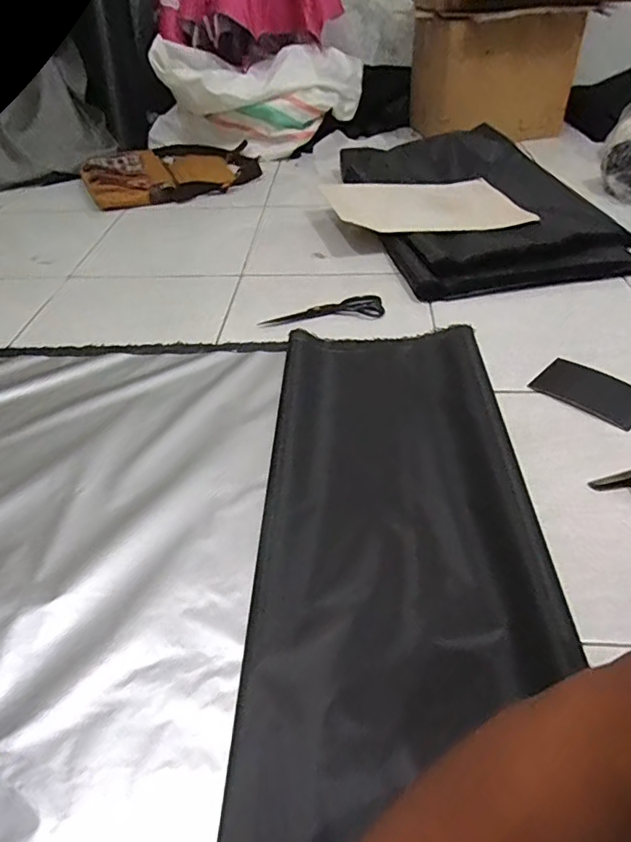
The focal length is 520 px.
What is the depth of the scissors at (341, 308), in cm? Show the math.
Edges: (261, 322), (385, 313)
Real size across the line of sight ≈ 24.1 cm
Size in pixels = √((385 - 261)² + (322 - 313)²) = 124 px
Depth = focal length × real size / size in pixels = 520 × 24.1 / 124 = 101.1 cm
